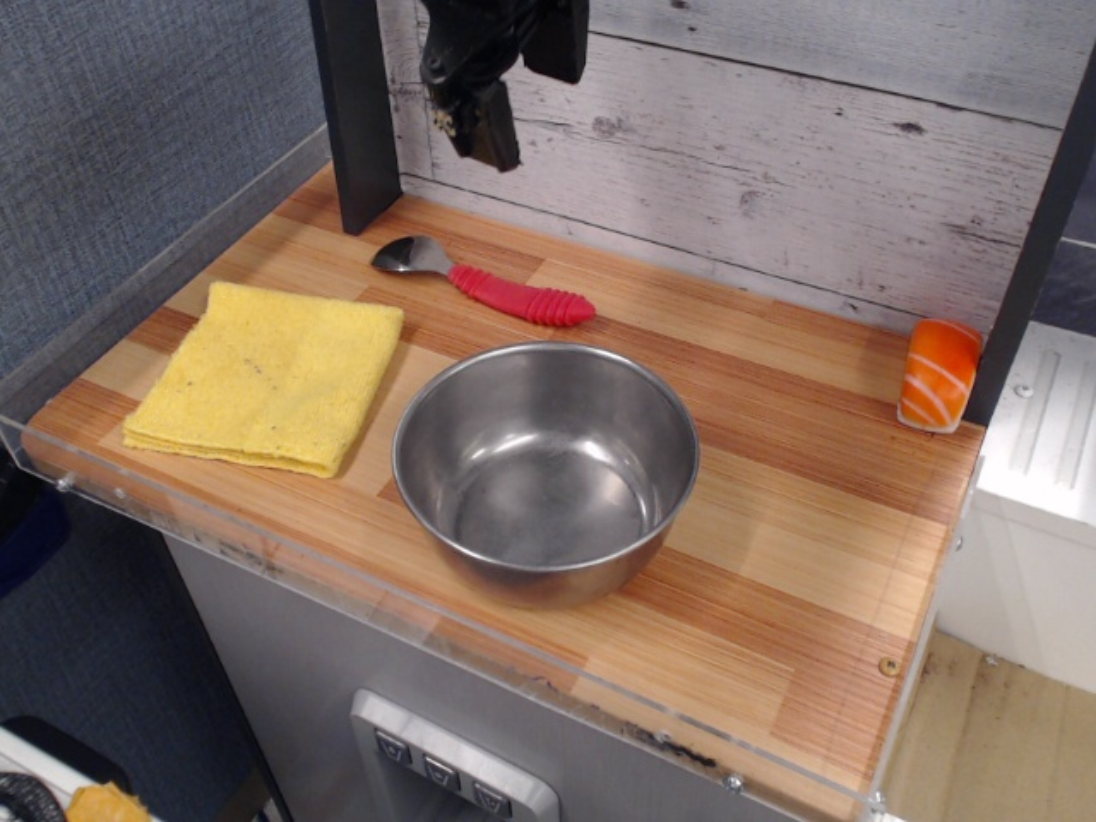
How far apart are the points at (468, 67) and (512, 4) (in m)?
0.027
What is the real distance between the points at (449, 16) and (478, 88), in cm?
2.8
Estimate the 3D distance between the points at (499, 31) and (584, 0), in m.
0.060
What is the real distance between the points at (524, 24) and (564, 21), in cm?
2.7
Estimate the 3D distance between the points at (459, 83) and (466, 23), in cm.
2.2
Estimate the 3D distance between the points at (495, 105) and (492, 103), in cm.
0.3
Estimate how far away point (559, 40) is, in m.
0.435
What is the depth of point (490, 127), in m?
0.394
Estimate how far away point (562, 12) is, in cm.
42.1
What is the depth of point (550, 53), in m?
0.445
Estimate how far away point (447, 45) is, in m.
0.376
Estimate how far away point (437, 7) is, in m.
0.386
